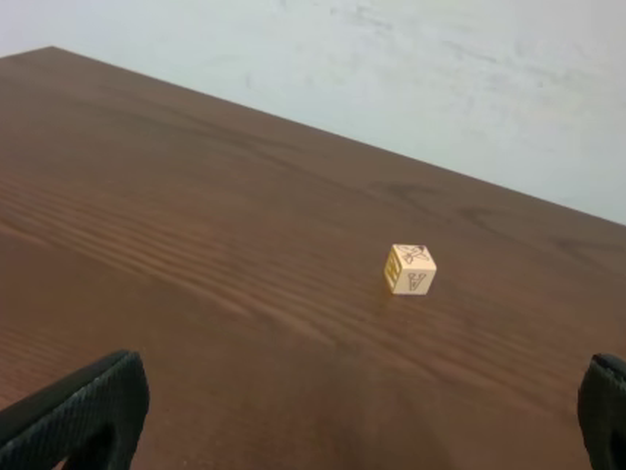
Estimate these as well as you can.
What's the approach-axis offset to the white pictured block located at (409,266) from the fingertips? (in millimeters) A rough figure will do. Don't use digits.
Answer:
Two hundred forty-eight millimetres.
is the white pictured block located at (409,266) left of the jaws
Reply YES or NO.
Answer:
NO.
